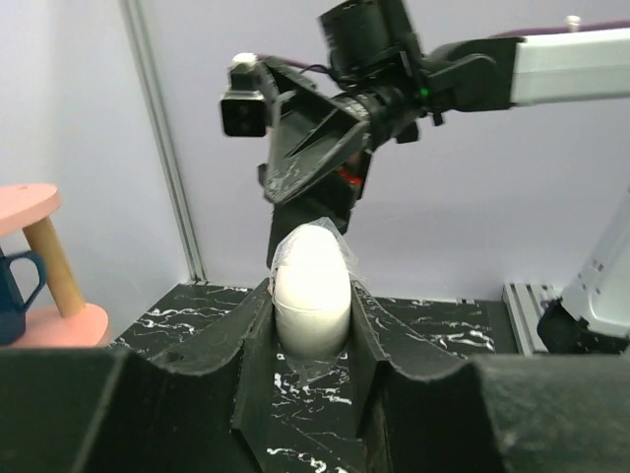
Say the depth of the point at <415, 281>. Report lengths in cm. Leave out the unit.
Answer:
85.0
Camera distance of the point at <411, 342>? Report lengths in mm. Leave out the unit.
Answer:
87
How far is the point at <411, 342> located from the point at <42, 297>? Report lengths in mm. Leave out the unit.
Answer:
571
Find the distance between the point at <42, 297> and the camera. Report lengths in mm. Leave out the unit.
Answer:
504
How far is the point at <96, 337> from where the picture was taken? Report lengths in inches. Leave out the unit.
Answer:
17.4
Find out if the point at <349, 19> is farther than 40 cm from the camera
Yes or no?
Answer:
no
